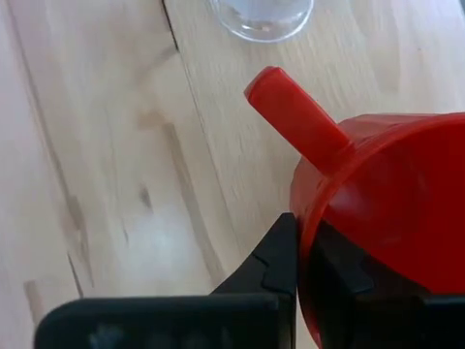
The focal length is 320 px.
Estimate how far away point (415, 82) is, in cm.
21.1
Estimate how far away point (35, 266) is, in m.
0.30
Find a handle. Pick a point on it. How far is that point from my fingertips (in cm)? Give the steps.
Where the fingertips would meet: at (307, 227), depth ≈ 10.9 cm
Handle: at (297, 114), depth ≈ 9.2 cm
Forward = object depth - fingertip depth = 9.2 - 10.9 = -1.7 cm
Right of the fingertips ≈ -0.4 cm
Down from the fingertips ≈ -3.6 cm
Distance = √(forward² + right² + down²) = √((-1.7)² + (-0.4)² + (-3.6)²) = 4.0 cm
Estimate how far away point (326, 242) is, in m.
0.08
